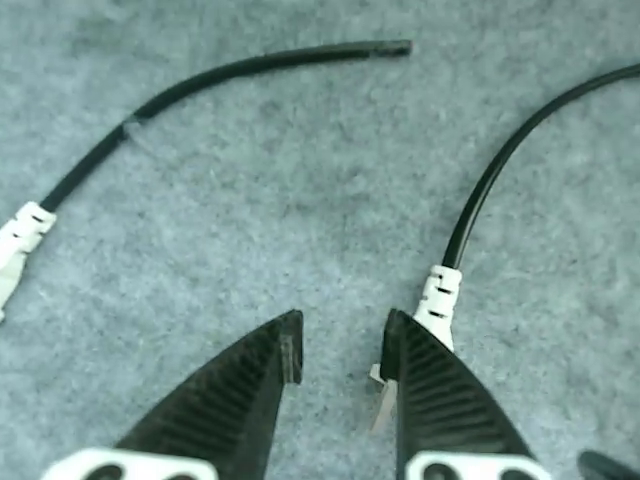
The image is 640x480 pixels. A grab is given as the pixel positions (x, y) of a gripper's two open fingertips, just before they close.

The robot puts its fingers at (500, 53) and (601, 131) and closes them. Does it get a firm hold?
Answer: No

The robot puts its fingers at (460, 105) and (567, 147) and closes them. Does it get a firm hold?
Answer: No

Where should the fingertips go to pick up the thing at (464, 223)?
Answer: [[414, 180], [523, 252]]

